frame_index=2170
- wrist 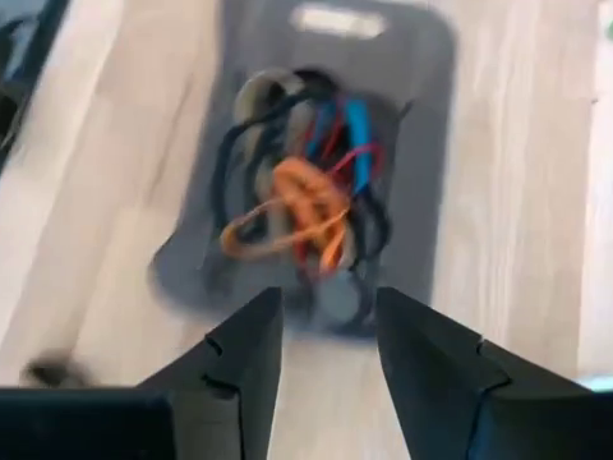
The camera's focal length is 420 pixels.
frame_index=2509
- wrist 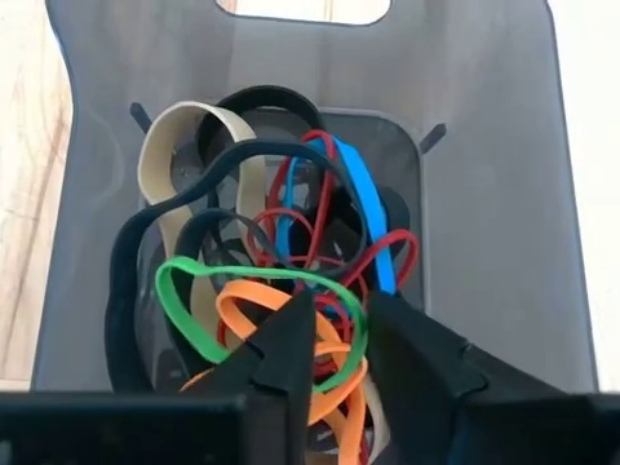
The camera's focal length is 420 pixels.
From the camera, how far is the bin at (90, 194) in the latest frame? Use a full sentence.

Looking through the camera, the bin at (90, 194) in the latest frame is about 171 millimeters away.

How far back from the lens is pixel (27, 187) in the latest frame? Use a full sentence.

Pixel (27, 187) in the latest frame is at a depth of 171 millimeters.

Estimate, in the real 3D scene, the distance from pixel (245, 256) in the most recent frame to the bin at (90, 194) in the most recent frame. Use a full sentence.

Going straight from pixel (245, 256) in the most recent frame to the bin at (90, 194) in the most recent frame covers 75 millimeters.

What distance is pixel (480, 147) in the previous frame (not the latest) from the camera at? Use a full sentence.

The distance from the camera to pixel (480, 147) in the previous frame (not the latest) is 310 millimeters.

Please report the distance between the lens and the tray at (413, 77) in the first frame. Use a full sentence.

From the lens, the tray at (413, 77) in the first frame is about 284 millimeters away.

